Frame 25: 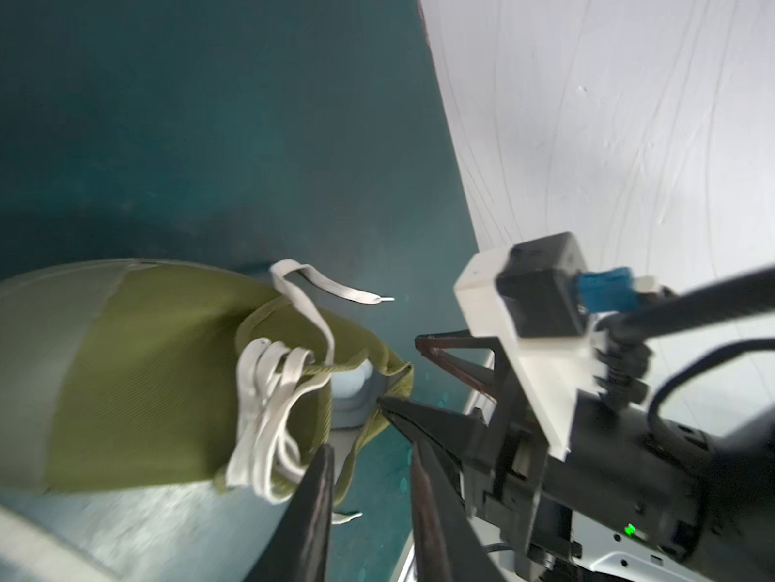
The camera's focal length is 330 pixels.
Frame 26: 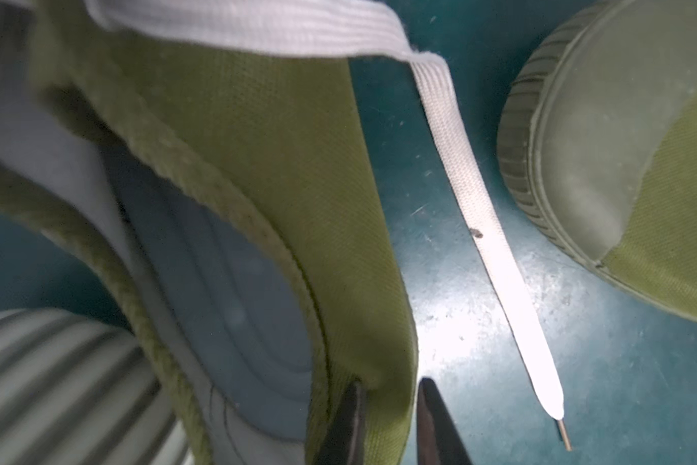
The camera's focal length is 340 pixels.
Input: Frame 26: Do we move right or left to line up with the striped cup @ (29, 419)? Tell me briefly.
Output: It's left for the striped cup @ (29, 419).
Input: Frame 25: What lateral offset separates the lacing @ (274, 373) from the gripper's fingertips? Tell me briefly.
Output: Just about 44 mm to the left.
